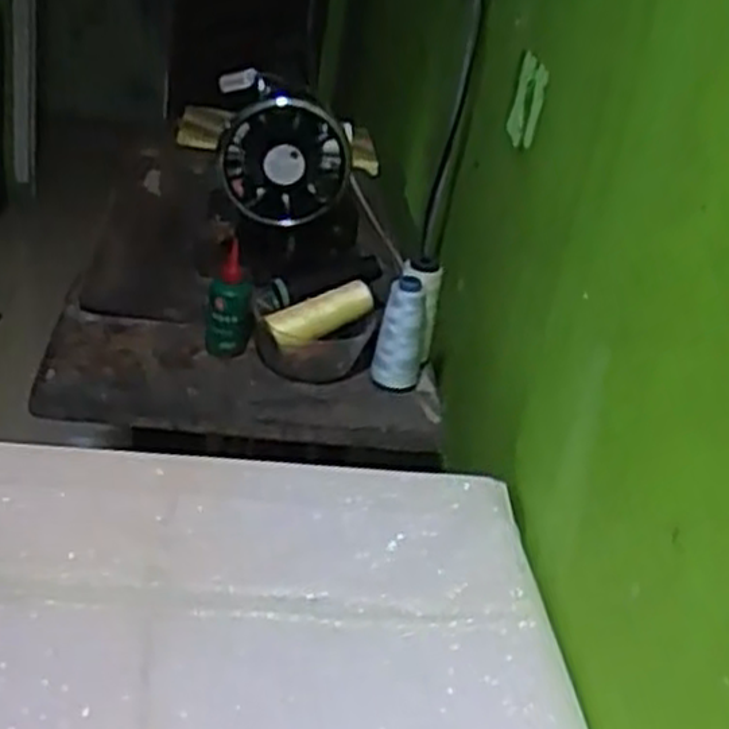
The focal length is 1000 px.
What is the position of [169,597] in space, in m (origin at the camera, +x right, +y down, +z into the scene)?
(-0.138, 0.164, 0.707)

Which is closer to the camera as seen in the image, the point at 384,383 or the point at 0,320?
the point at 384,383

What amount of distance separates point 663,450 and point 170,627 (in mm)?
343

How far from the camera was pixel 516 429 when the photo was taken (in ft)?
2.90

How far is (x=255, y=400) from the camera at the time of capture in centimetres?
94.1

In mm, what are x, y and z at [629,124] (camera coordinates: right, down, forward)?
(172, -155, 649)

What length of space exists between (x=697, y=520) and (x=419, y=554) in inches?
10.53

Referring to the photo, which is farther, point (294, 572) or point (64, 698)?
point (294, 572)

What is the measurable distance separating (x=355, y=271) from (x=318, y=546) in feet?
1.09

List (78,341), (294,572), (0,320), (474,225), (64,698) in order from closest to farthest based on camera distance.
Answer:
1. (64,698)
2. (294,572)
3. (78,341)
4. (474,225)
5. (0,320)

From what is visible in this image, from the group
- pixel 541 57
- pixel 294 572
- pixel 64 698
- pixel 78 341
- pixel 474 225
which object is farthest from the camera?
pixel 474 225

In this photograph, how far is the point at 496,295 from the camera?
1014 mm

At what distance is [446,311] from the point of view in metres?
1.10

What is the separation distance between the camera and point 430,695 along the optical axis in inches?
26.10

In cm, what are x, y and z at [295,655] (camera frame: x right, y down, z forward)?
(-4.7, 19.6, 68.5)

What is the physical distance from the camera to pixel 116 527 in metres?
0.74

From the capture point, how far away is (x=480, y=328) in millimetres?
1045

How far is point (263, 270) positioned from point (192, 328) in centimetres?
10.6

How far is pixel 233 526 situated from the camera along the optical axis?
0.77 metres

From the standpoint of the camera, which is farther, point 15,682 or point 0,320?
point 0,320

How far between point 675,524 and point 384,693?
0.735 feet

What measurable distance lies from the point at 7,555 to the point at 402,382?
1.354 feet

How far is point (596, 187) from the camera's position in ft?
2.37
